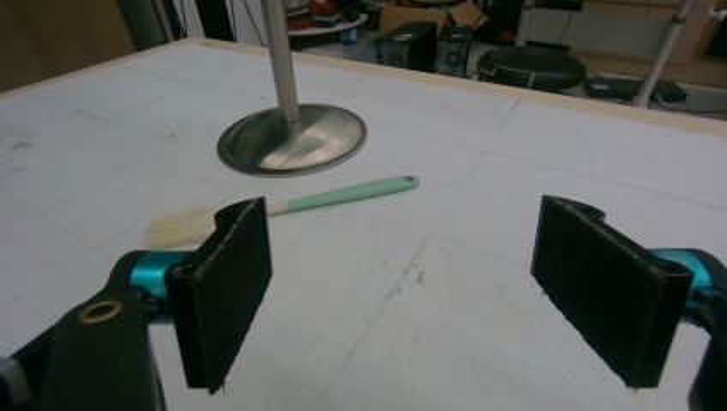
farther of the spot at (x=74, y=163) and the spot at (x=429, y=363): The spot at (x=74, y=163)
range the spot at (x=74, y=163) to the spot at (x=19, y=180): 4.3 centimetres
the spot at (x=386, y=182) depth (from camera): 30.5 centimetres
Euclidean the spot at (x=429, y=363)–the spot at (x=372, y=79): 39.5 centimetres
